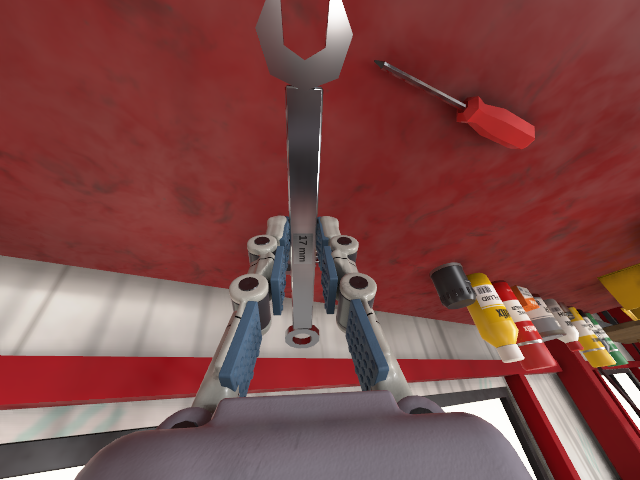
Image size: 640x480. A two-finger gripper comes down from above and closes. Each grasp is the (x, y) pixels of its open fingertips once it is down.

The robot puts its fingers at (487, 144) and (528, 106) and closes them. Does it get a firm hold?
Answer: No

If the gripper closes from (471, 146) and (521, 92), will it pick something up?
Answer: Yes

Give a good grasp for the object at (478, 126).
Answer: [[442, 124], [479, 77]]

